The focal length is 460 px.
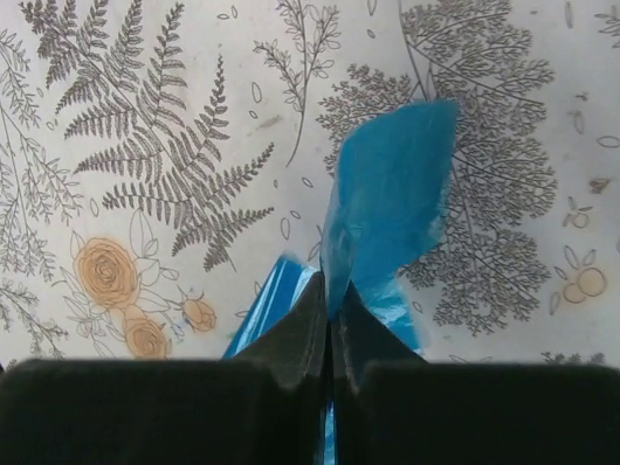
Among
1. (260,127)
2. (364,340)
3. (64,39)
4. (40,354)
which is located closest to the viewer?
(364,340)

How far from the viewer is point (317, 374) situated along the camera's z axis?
7.2cm

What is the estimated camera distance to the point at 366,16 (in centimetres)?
17.2

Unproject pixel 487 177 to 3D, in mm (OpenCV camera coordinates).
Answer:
(68, -21, 172)

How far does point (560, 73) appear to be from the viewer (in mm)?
155

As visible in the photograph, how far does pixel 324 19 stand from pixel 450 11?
0.048m

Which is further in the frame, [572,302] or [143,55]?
[143,55]

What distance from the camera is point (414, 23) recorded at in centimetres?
16.7

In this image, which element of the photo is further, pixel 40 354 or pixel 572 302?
pixel 40 354

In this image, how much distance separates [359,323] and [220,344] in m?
0.151

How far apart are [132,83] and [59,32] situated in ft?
0.152

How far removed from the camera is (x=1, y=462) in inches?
1.23

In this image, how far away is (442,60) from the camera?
6.58 inches

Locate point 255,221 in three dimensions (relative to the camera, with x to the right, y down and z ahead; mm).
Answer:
(-24, -5, 210)

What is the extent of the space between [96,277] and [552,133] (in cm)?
22.9

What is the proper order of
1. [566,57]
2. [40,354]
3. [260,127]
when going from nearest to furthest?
[566,57] < [260,127] < [40,354]

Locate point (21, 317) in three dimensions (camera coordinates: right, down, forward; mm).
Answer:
(-170, 50, 279)

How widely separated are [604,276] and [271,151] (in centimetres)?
14.1

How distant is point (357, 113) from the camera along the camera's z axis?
183 millimetres

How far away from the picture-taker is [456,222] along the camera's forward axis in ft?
0.591

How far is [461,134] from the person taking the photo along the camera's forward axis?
6.75 inches

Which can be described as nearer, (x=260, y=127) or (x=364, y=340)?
(x=364, y=340)

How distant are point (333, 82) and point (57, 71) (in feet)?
0.462
